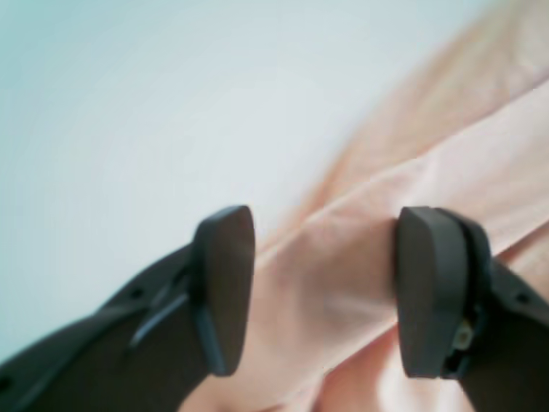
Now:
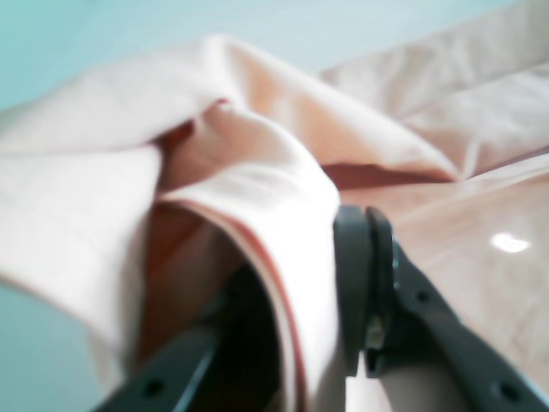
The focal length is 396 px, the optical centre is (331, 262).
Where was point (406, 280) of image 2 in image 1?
on the gripper
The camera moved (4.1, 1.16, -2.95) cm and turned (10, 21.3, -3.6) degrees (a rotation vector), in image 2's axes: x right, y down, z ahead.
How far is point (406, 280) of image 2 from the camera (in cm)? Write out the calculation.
Same point in image 1: it moves with the camera, so can't triangulate
Depth ~ 9.2 cm
